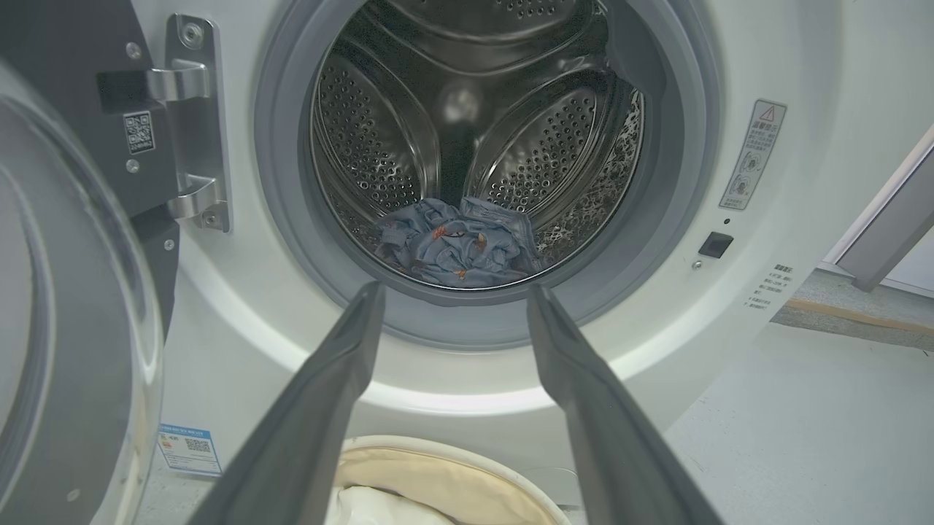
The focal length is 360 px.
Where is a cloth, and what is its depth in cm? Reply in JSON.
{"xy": [462, 249], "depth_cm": 41.8}
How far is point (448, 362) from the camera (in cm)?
38.4
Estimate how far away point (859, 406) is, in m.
0.961
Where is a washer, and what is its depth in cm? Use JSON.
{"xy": [738, 82], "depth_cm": 23.5}
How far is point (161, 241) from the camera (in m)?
0.224
